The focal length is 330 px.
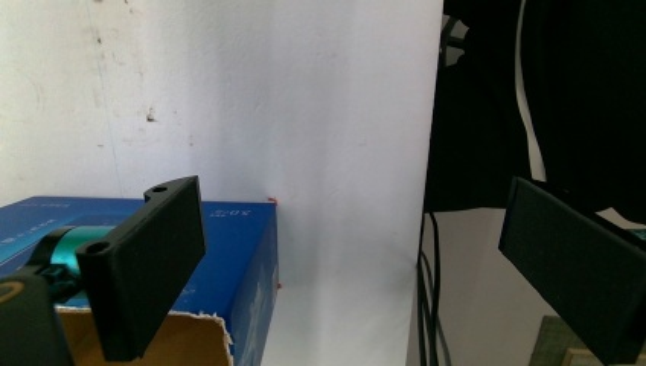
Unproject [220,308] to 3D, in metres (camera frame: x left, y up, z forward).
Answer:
(0.054, -0.066, 0.172)

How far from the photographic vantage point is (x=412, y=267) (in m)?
0.345

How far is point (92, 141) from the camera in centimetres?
31.1

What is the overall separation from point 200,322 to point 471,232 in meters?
1.085

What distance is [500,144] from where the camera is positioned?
40.2cm

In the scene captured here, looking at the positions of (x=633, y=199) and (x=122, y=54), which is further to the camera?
(x=633, y=199)

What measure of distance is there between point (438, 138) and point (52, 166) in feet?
1.378

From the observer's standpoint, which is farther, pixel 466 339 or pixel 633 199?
pixel 466 339

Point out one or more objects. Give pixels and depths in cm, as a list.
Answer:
- box (246, 260): 22.1 cm

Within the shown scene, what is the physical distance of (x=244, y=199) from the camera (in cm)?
32.6

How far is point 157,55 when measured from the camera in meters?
0.289

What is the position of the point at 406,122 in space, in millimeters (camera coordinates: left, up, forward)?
(-76, 55, 302)

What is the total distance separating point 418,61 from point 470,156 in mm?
176

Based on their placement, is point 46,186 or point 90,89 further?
point 46,186

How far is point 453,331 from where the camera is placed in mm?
1226

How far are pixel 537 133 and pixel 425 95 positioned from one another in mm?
182

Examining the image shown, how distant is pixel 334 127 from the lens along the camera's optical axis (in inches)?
11.98

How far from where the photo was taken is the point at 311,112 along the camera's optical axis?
0.987 ft
